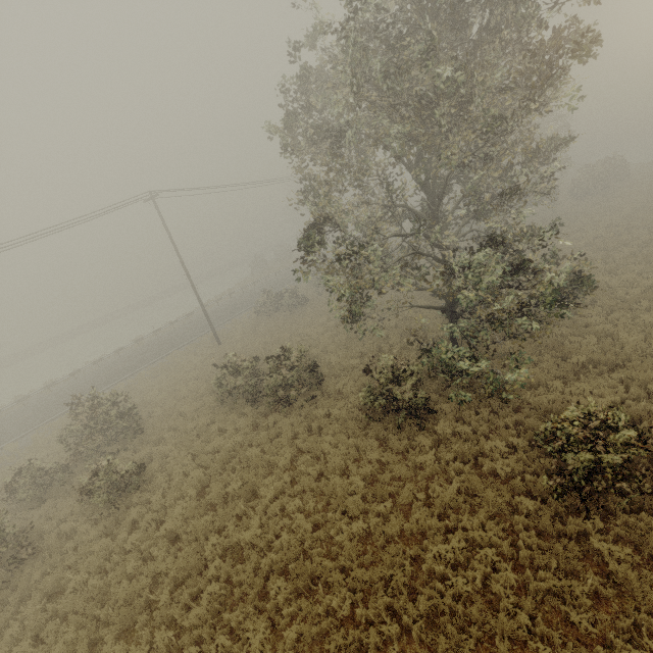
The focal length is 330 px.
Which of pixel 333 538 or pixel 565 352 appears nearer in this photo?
pixel 333 538

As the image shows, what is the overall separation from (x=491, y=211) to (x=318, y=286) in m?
18.3

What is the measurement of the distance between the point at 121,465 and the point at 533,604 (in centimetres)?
1382

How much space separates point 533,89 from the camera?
7.83m

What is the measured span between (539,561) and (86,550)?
13782mm

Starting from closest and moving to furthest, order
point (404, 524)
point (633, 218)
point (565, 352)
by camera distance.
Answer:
1. point (404, 524)
2. point (565, 352)
3. point (633, 218)

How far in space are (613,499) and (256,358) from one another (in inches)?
580

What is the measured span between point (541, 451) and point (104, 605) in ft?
44.8

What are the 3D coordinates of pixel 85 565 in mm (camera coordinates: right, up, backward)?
(-7754, -7689, -10492)

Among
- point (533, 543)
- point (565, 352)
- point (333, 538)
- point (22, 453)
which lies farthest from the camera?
point (22, 453)

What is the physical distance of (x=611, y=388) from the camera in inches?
437

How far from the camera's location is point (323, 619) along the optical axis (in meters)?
7.67

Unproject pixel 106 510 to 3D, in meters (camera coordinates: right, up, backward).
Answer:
(-8.62, -7.22, -12.80)

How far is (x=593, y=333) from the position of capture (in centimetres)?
1373

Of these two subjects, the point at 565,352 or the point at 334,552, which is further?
the point at 565,352

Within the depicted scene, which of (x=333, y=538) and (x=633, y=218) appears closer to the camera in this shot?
(x=333, y=538)

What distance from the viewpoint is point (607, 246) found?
2077cm

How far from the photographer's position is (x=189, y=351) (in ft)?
87.9

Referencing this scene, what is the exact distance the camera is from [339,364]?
1759 centimetres
